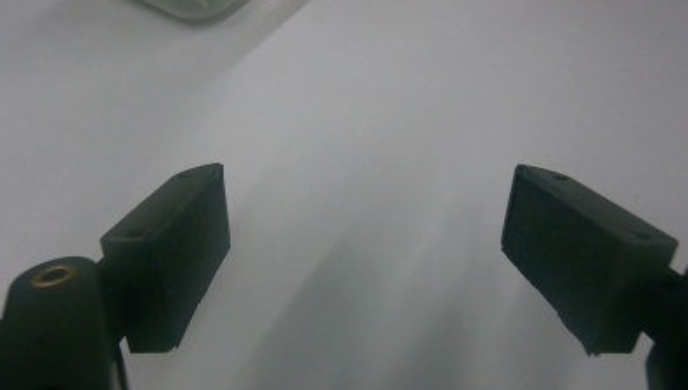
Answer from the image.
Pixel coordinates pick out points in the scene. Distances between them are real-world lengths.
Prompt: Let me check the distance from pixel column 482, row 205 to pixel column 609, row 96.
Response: 83 mm

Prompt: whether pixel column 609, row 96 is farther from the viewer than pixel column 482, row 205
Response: yes

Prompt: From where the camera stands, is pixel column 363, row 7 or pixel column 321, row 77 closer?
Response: pixel column 321, row 77

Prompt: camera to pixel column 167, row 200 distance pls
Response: 83 mm

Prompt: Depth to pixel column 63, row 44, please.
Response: 205 mm

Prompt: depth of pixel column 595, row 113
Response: 158 mm

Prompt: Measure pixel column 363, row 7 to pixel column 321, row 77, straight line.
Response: 58 mm

